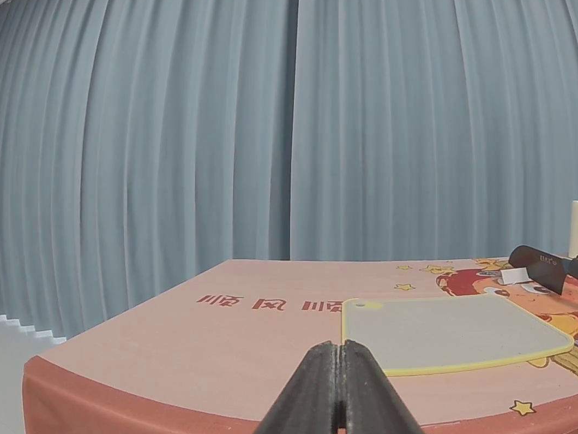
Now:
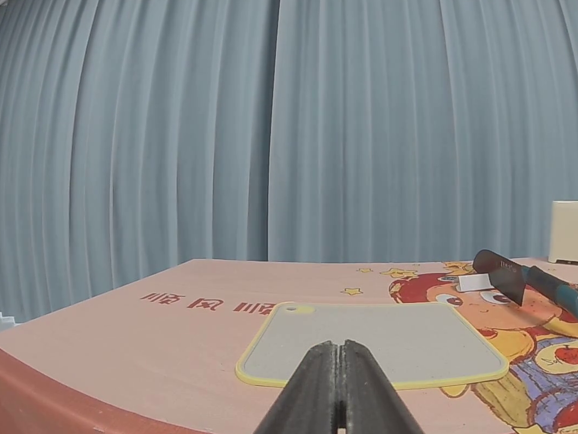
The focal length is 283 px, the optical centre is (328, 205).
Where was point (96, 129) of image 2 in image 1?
[109, 128]
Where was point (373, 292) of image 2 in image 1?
[424, 287]
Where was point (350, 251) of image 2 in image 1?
[370, 250]
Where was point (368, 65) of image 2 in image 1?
[387, 68]
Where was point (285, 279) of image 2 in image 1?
[335, 278]
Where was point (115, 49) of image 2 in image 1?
[127, 48]
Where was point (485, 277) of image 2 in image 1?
[523, 271]
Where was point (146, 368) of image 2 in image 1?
[249, 373]
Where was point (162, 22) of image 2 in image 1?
[177, 20]
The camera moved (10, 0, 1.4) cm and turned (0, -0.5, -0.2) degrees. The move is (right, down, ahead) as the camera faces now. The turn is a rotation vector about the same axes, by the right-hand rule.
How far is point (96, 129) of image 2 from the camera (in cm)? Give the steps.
Match in image 1: (109, 128)
Lens distortion: too large to triangulate
Estimated depth ≈ 125.3 cm
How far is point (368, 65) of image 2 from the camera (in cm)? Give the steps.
Match in image 1: (387, 68)
Lens distortion: too large to triangulate
Estimated depth ≈ 117.0 cm
